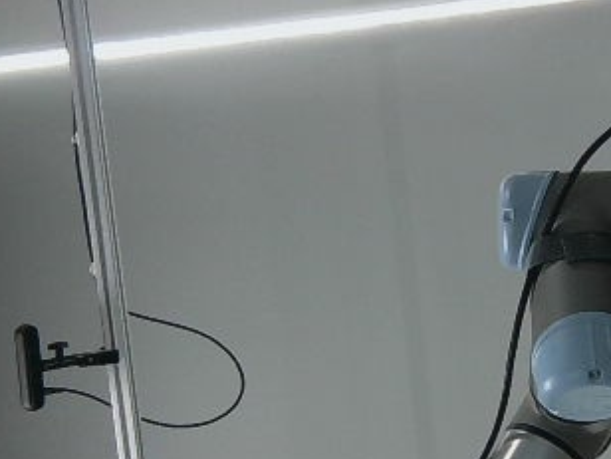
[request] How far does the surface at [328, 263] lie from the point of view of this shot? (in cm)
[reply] 182.2 cm
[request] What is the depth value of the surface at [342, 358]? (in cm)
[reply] 179.7 cm
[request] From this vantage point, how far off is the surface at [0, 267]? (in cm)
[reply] 217.5 cm
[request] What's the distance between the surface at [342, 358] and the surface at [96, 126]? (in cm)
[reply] 66.0 cm
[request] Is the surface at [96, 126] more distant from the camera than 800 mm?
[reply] Yes
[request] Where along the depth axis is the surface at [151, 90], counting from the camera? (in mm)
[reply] 1921 mm
